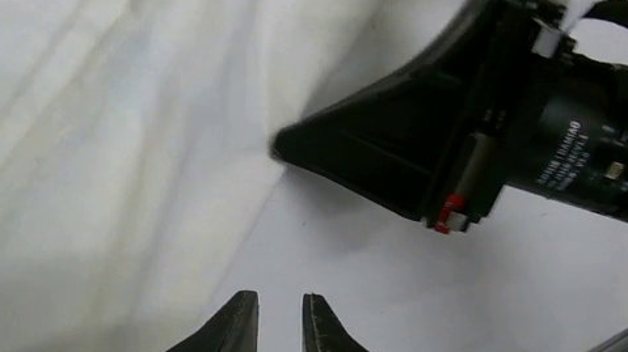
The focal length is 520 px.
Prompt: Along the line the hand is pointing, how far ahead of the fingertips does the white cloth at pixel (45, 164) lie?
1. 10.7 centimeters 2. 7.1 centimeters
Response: 2.

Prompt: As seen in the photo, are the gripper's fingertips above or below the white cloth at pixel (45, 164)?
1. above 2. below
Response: 2.

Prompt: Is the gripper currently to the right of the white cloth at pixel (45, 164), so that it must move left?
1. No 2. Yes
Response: 2.

